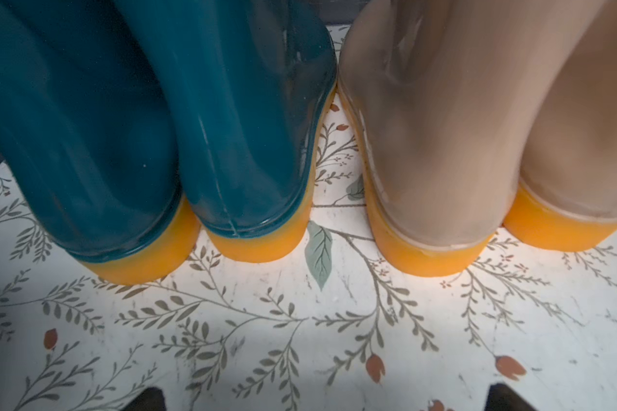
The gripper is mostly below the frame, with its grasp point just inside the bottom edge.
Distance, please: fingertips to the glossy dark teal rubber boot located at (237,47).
Around 9.8 centimetres.
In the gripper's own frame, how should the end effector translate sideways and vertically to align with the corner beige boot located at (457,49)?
3.4 centimetres to the right, 8.6 centimetres up.
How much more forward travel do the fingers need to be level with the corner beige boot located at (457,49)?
Around 3.0 centimetres.
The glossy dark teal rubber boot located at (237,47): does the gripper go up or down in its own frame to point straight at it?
Up.
